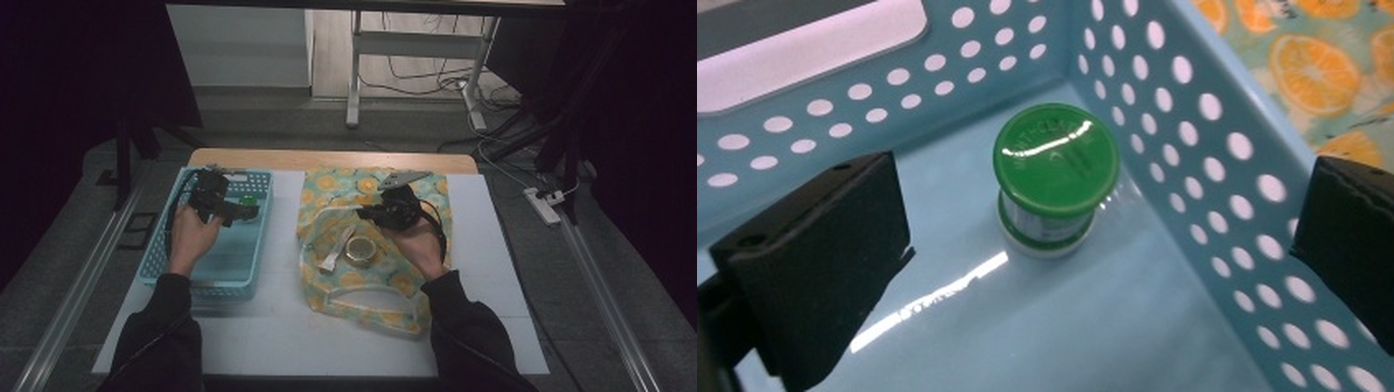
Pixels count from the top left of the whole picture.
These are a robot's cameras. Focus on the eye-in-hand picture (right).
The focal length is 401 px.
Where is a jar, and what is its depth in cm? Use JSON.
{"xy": [1053, 181], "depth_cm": 12.2}
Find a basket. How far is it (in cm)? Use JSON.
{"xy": [1200, 150], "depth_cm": 13.4}
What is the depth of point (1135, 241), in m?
0.175
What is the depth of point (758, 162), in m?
0.149
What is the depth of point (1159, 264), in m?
0.173
